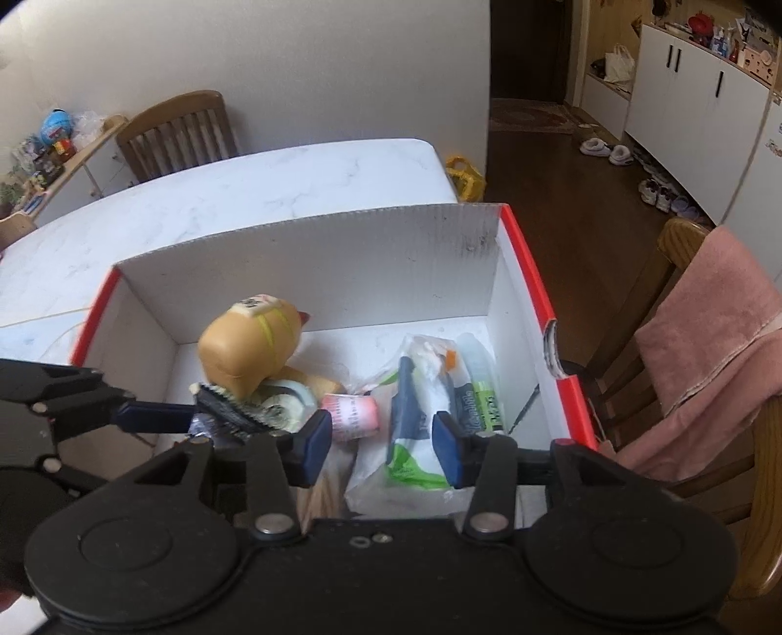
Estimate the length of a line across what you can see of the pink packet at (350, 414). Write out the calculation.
Actual span ~ 2.5 cm
Edge pixels: (347, 394), (354, 439)
Span in the image = sqrt((354 - 347)**2 + (439 - 394)**2) = 46 px
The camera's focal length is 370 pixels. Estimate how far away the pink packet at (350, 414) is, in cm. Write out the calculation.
Distance from the camera = focal length * actual span / span in the image = 370 * 2.5 / 46 = 20.1 cm
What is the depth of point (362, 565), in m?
0.048
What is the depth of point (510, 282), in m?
0.205
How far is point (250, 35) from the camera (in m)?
0.793
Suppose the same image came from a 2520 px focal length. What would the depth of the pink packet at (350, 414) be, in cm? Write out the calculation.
Distance from the camera = focal length * actual span / span in the image = 2520 * 2.5 / 46 = 137.0 cm
